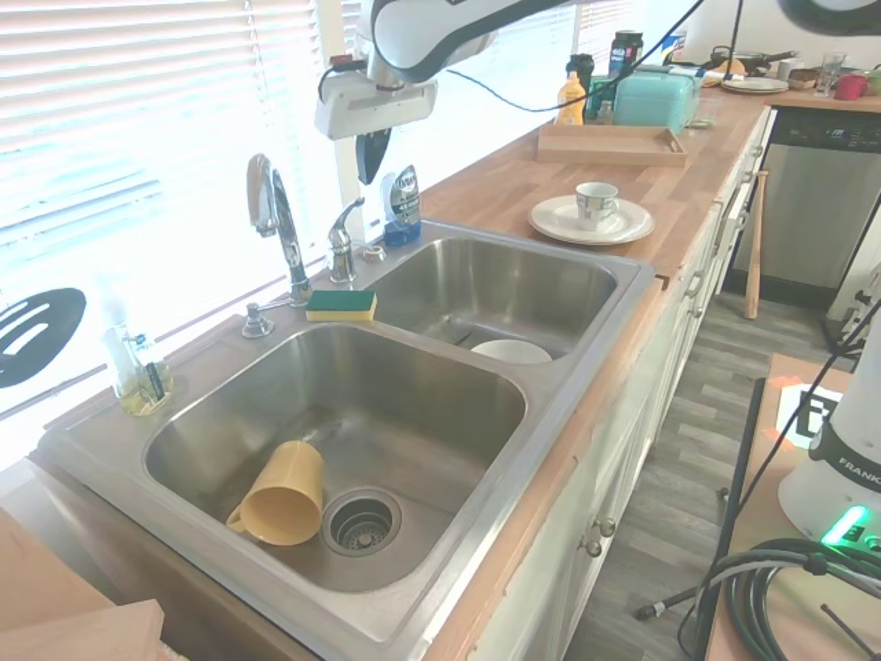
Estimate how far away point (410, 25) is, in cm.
55.7
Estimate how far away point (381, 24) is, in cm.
56.9
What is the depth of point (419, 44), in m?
0.566
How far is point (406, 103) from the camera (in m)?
0.791
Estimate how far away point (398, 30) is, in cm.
56.3
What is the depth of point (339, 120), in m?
0.724
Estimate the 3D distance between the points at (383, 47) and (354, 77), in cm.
14.3
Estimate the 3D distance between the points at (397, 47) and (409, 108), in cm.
22.9
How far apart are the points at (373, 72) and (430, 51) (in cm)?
16.1
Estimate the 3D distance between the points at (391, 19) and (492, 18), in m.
0.106
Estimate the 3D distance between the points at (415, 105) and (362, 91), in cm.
10.9
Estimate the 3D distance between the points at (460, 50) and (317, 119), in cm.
22.0
